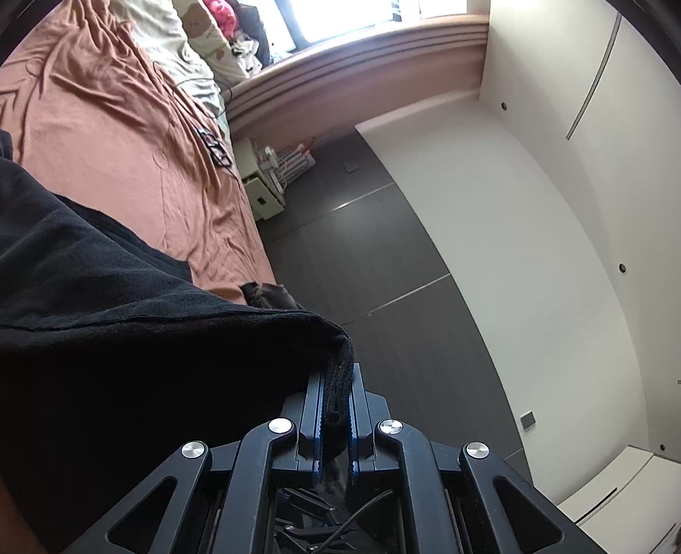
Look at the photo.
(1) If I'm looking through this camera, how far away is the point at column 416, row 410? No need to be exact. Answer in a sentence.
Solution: Seen from the camera, the point at column 416, row 410 lies at a depth of 132 centimeters.
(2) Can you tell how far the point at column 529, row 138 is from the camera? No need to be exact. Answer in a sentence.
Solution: The depth of the point at column 529, row 138 is 152 centimeters.
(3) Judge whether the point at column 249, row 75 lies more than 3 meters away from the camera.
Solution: No.
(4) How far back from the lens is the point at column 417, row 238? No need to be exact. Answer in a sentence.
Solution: Seen from the camera, the point at column 417, row 238 lies at a depth of 159 centimeters.
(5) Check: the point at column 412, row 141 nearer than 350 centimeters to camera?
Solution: Yes.
